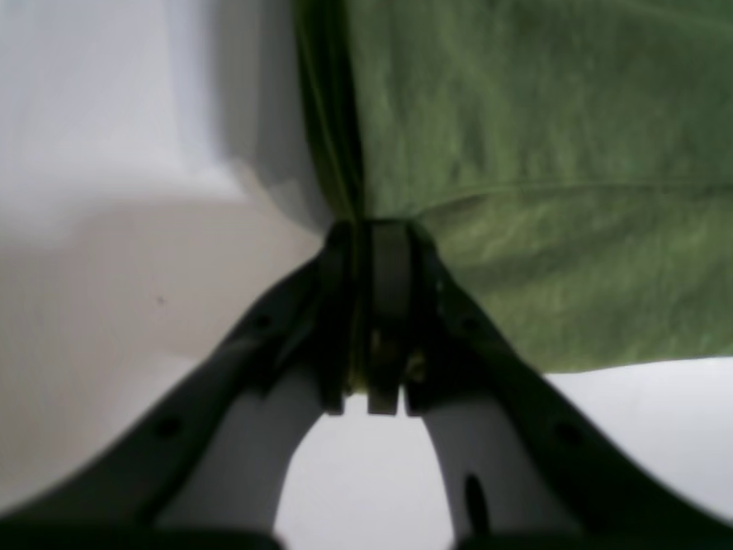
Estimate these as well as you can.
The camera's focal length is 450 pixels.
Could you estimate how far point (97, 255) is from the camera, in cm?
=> roughly 11.4 cm
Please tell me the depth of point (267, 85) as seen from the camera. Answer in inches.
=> roughly 4.7 in
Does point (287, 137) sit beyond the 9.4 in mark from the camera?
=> no
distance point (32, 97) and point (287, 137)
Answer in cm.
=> roughly 6.0 cm
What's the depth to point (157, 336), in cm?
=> roughly 11.9 cm
